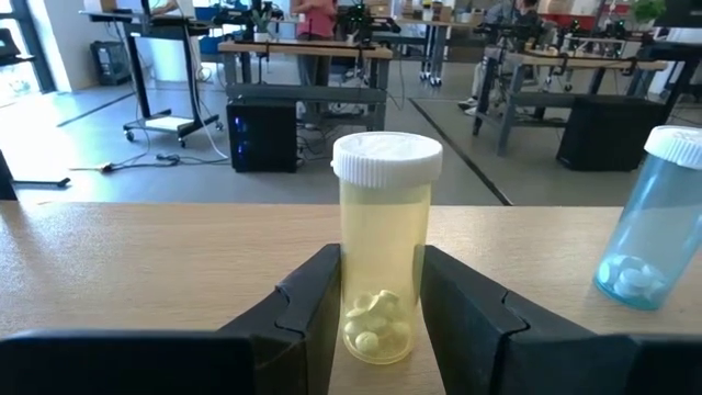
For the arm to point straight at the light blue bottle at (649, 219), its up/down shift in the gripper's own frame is 0.3 in up.
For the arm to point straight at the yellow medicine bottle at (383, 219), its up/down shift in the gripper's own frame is 0.8 in up.
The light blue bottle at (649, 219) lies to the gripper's right.
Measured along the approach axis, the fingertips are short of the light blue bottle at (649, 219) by 0.5 in.
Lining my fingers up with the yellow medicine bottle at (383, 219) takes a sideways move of 0.1 in to the left.
